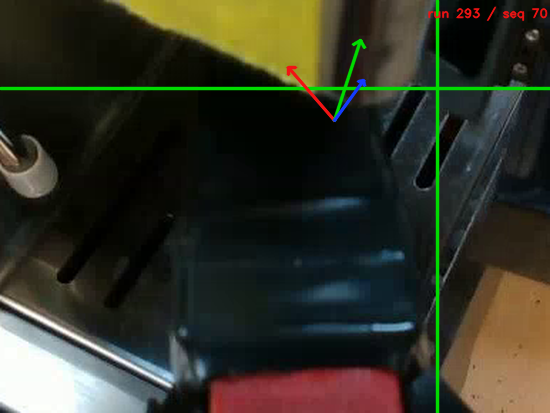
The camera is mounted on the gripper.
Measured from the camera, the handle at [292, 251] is 9cm away.
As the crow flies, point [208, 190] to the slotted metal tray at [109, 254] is 16cm.
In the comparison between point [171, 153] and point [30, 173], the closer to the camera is point [30, 173].
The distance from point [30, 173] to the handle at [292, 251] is 15cm.
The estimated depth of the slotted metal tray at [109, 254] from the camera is 25cm.
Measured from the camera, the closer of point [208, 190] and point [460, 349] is point [208, 190].
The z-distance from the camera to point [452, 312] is 25cm.
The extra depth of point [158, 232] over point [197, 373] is 16cm.
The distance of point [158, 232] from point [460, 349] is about 10cm.
